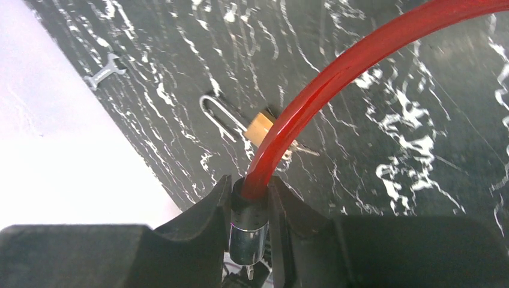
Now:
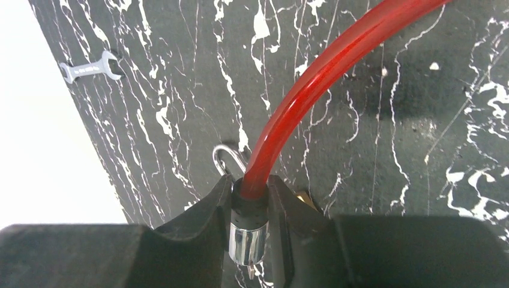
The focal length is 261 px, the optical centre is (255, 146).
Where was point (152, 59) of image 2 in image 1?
[140, 47]
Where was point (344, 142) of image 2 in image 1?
[272, 60]
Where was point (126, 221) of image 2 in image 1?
[168, 195]
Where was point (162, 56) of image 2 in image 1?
[146, 42]
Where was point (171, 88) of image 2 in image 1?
[159, 65]
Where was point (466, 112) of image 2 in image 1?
[327, 7]
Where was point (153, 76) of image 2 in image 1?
[145, 61]
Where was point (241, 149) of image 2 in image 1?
[217, 94]
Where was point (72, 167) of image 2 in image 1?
[116, 159]
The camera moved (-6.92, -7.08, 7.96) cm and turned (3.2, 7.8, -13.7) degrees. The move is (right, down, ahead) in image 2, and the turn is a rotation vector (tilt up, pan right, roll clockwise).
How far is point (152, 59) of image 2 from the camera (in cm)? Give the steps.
Same point in image 1: (140, 47)
Lens distortion: small
Without the rotation = (140, 47) rotated by (-3.2, -7.8, 13.7) degrees = (125, 28)
Disparity in y = 28 - 59 = -31 px
Pixels from centre = 28 - 146 = -118 px
Depth = (focal length × move down - pixels from centre × move ahead) / disparity = (261 × (-7.08) - (-118) × 7.96) / (-31) = (-1847.88 - (-939.28)) / (-31) = -908.6 / (-31) = 29.3 cm
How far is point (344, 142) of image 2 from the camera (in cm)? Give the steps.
Same point in image 1: (272, 60)
Lens distortion: small
Without the rotation = (272, 60) rotated by (-3.2, -7.8, 13.7) degrees = (255, 78)
Disparity in x = 255 - 344 = -89 px
Pixels from centre = 255 - 255 = 0 px
Depth = (focal length × move right - pixels from centre × move ahead) / disparity = (261 × (-6.92) - 0 × 7.96) / (-89) = (-1806.12 - 0) / (-89) = -1806.12 / (-89) = 20.3 cm
